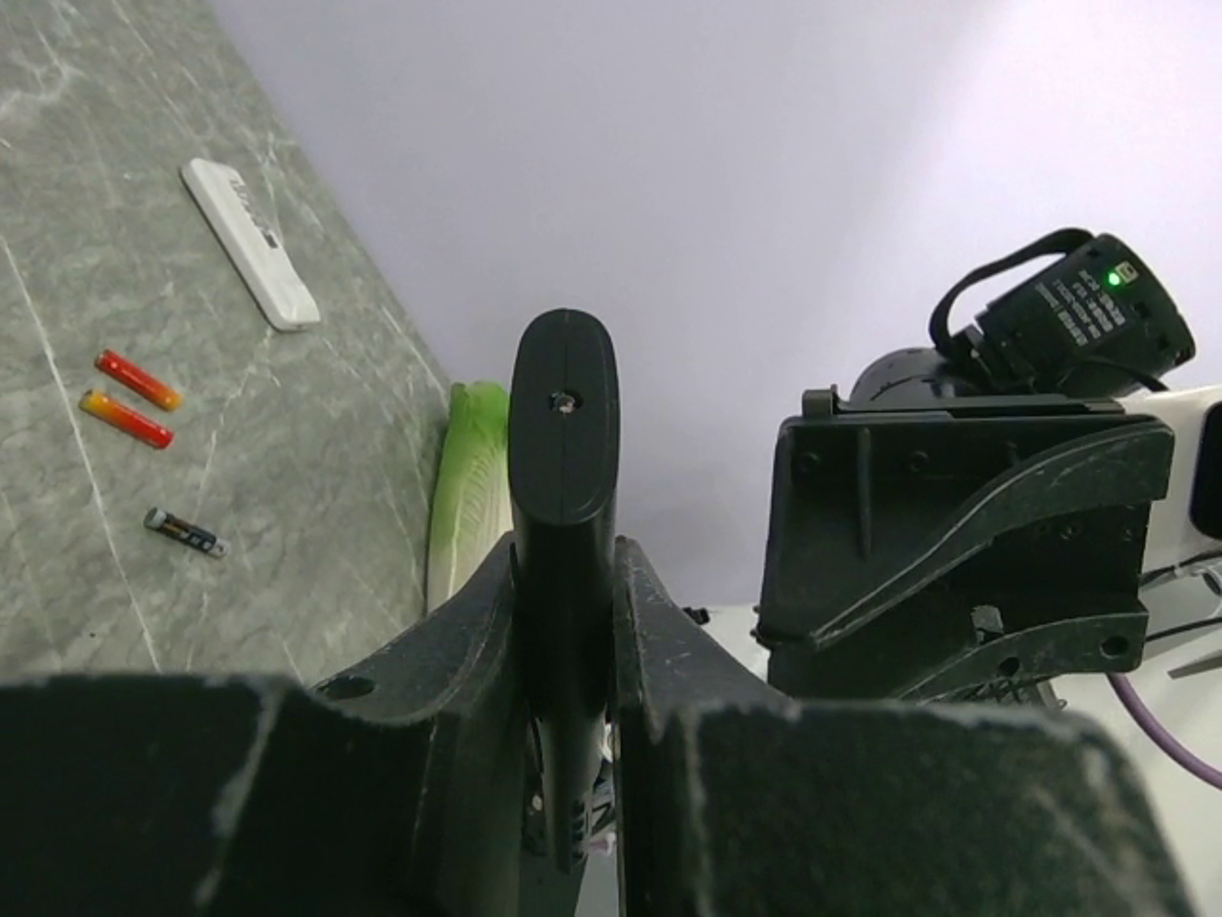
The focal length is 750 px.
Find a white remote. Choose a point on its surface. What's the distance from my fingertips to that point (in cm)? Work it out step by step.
Where the fingertips would meet: pixel (578, 552), depth ≈ 14.9 cm
White remote: pixel (218, 190), depth ≈ 52.0 cm
Forward = object depth - fingertip depth = 52.0 - 14.9 = 37.1 cm
Right of the fingertips ≈ -26.8 cm
Down from the fingertips ≈ -21.0 cm
Total distance = √(forward² + right² + down²) = √(37.1² + (-26.8)² + (-21.0)²) = 50.4 cm
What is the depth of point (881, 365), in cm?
32.1
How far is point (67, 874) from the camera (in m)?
0.030
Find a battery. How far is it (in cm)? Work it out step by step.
Position in the image: (159, 520)
Edge pixels: (145, 515), (228, 551)
Apparent size = √((228 - 145)² + (551 - 515)²) = 90 px
Actual size ≈ 4.4 cm
Distance = focal length × actual size / apparent size = 750 × 4.4 / 90 = 36.7 cm
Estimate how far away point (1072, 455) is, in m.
0.191
